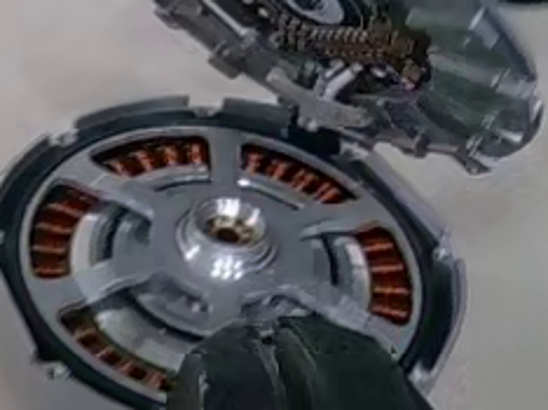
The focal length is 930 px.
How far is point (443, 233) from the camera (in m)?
0.160
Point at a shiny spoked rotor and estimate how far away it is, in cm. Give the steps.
Pixel: (162, 223)
Endpoints: (2, 271), (430, 224)
Apparent size = sqrt((430 - 2)**2 + (271 - 224)**2) = 431 px
True size ~ 7.4 cm
Depth = focal length * true size / apparent size = 930 * 7.4 / 431 = 16.0 cm
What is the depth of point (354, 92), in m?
0.167
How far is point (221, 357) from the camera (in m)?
0.087
